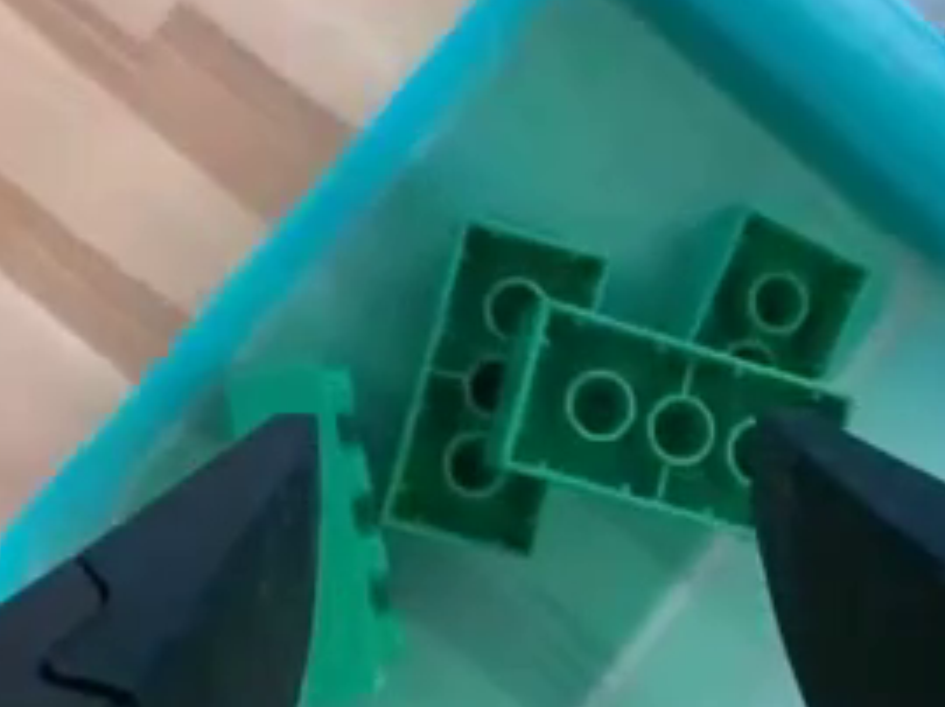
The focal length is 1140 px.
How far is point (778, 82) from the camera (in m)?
0.250
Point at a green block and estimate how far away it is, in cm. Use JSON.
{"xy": [635, 411], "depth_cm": 21.6}
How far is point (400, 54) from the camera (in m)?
0.257
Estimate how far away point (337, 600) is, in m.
0.214
